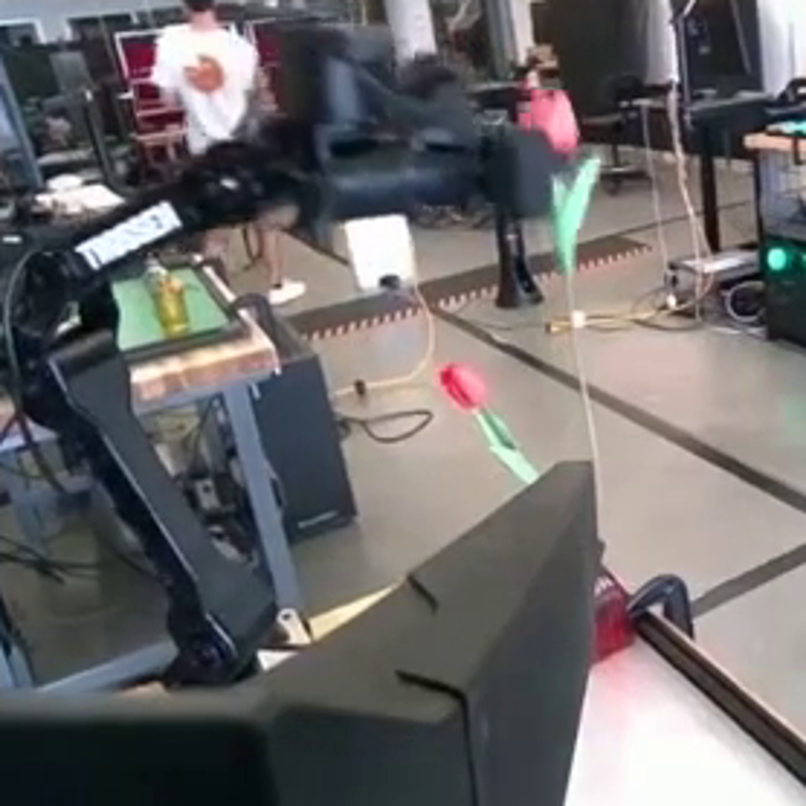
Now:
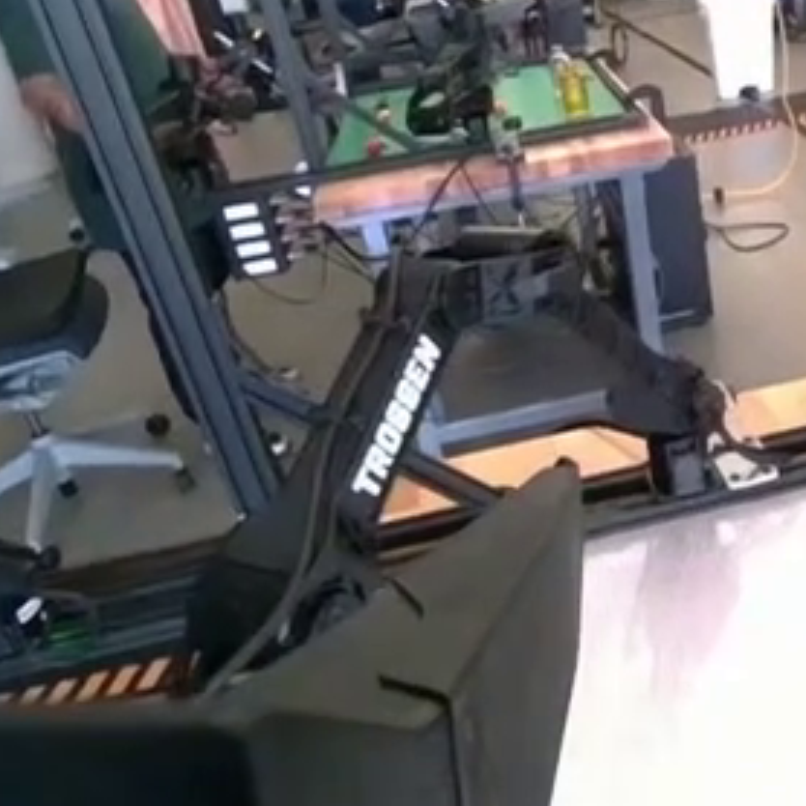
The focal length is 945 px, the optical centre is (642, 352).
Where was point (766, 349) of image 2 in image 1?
[413, 541]
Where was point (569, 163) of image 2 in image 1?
[164, 383]
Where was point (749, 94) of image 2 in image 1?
[389, 282]
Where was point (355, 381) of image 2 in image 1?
moved
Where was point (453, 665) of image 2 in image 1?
on the gripper
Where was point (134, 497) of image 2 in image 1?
out of view
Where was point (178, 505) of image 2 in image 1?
out of view
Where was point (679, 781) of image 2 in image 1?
out of view
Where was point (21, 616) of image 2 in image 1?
out of view
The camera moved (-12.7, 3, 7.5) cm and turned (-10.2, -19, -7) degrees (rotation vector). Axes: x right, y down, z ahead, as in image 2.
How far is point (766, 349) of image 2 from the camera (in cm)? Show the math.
Same point in image 1: (413, 541)
Lens distortion: small
Without the rotation = (413, 541) rotated by (10.2, 19, 7) degrees = (722, 358)
Shift in x = 722 - 766 = -44 px
Pixels from centre = 722 - 642 = 80 px
Depth = (focal length × move right - pixels from centre × move ahead) / shift = (945 × (-12.7) - 80 × 7.5) / (-44) = (-12001.5 - 600) / (-44) = -12601.5 / (-44) = 286.4 cm
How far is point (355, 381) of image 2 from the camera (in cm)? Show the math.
Same point in image 1: it moved, so can't triangulate
Estimated depth ≈ 50.4 cm
